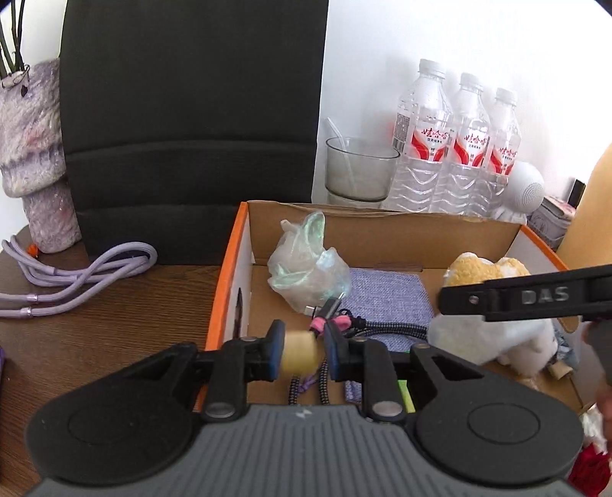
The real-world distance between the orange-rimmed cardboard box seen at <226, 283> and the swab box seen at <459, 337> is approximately 152 millimeters.
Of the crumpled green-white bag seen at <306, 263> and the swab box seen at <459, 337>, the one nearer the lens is the swab box.
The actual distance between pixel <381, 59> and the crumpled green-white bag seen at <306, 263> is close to 263 millimeters.
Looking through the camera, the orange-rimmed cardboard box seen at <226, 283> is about 161 millimeters away.
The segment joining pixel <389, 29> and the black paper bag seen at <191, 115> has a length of 250 millimeters.
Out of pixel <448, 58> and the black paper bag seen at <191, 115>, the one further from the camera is pixel <448, 58>.
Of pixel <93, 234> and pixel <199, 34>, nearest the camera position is pixel <199, 34>.
